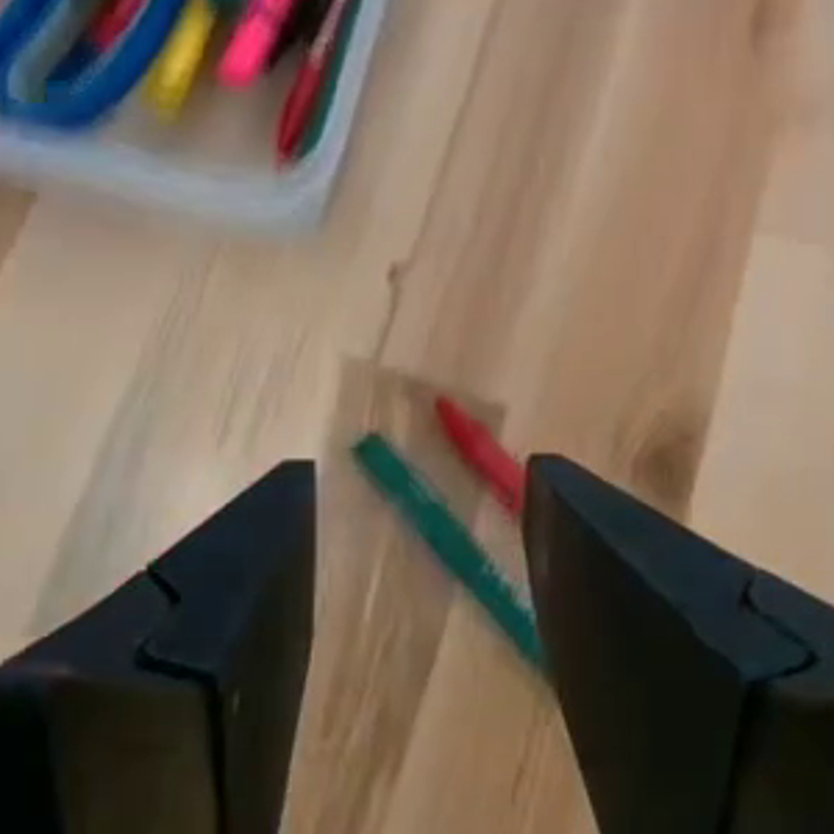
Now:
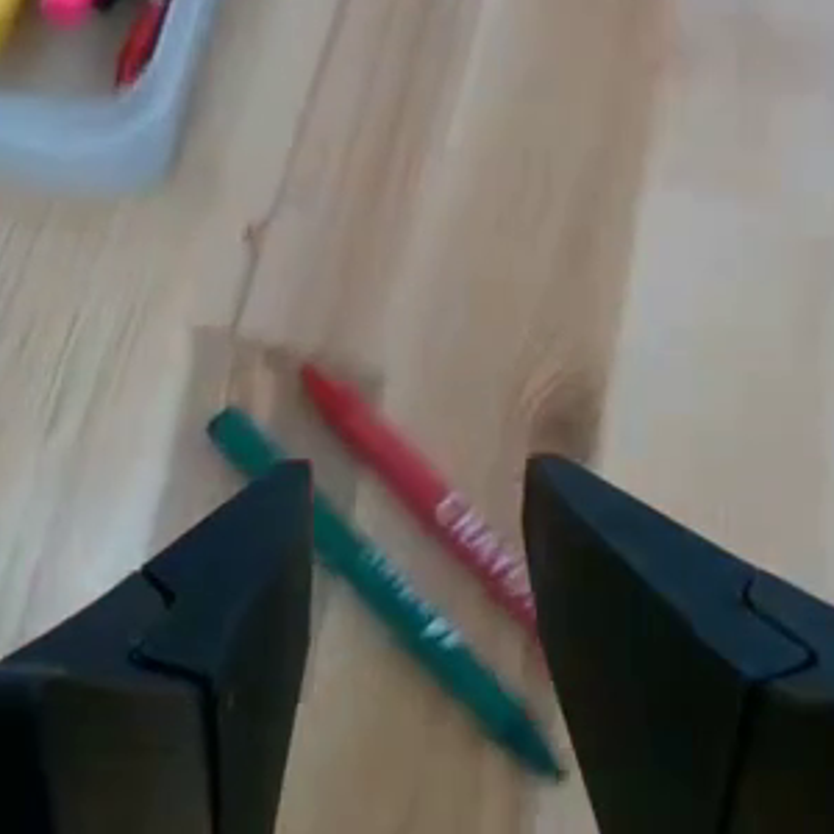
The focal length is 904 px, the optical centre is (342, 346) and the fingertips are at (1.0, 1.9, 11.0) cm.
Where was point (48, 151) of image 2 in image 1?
[219, 208]
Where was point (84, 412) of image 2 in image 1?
[248, 430]
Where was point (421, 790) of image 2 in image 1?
[522, 783]
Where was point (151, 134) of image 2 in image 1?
[306, 201]
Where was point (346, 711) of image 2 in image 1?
[466, 704]
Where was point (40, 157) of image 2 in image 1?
[219, 218]
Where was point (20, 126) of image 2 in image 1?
[196, 186]
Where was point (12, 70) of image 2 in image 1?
[188, 129]
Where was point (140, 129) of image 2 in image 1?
[296, 198]
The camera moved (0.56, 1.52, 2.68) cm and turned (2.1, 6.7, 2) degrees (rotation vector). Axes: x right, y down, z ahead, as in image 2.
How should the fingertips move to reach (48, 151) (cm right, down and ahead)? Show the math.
Same point in image 1: (219, 208)
Lens distortion: small
Corrected for the turn = (219, 208) rotated by (-2.1, -6.7, -2) degrees = (106, 245)
Parallax in y = 245 - 151 = 94 px
Pixels from centre = 245 - 346 = -101 px
Depth = (focal length * move down - pixels from centre * move ahead) / parallax = (904 * 1.52 - (-101) * 2.68) / 94 = (1374.08 - (-270.68)) / 94 = 1644.76 / 94 = 17.5 cm
Right of the camera = (x - centre x) * depth / focal length = (48 - 342) * 17.5 / 904 = -5.7 cm
Down from the camera = (y - centre y) * depth / focal length = (151 - 346) * 17.5 / 904 = -3.8 cm
Offset = (right, down, depth) - fingertips = (-5.7, -3.8, 17.5) - (1.0, 1.9, 11.0) = (-6.7, -5.7, 6.5) cm
Between the fingers? no
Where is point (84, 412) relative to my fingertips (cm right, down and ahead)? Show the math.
Same point in image 1: (248, 430)
Lens distortion: small
Corrected for the turn = (248, 430) rotated by (-2.1, -6.7, -2) degrees = (142, 471)
Parallax in y = 471 - 412 = 59 px
Pixels from centre = 471 - 346 = 125 px
Depth = (focal length * move down - pixels from centre * move ahead) / parallax = (904 * 1.52 - 125 * 2.68) / 59 = (1374.08 - 335) / 59 = 1039.08 / 59 = 17.6 cm
Right of the camera = (x - centre x) * depth / focal length = (84 - 342) * 17.6 / 904 = -5.0 cm
Down from the camera = (y - centre y) * depth / focal length = (412 - 346) * 17.6 / 904 = 1.3 cm
Offset = (right, down, depth) - fingertips = (-5.0, 1.3, 17.6) - (1.0, 1.9, 11.0) = (-6.0, -0.6, 6.6) cm
Between the fingers? no
